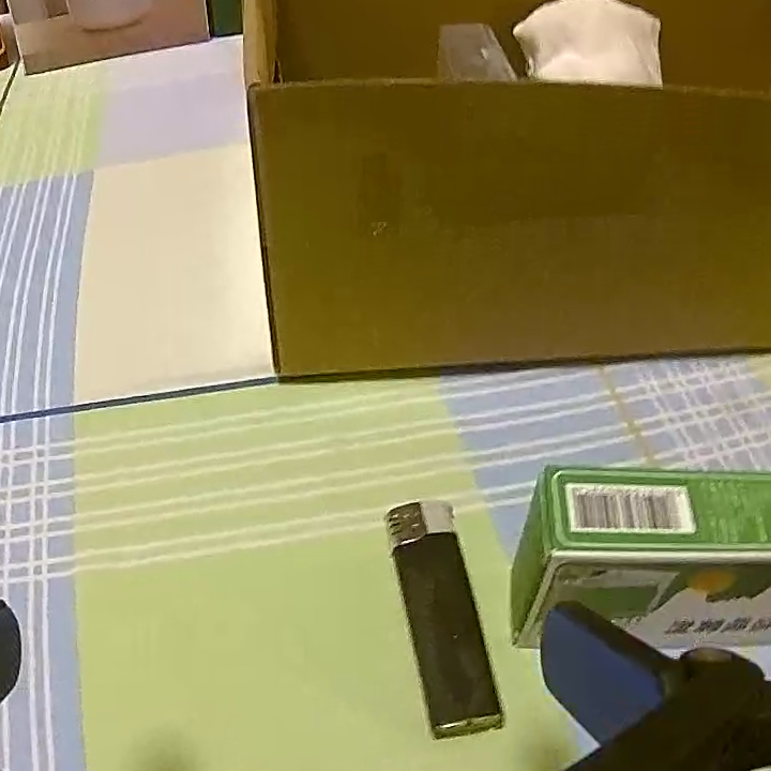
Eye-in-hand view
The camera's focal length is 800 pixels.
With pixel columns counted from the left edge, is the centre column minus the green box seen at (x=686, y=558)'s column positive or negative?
negative
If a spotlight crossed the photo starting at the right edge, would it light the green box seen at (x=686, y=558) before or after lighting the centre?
before
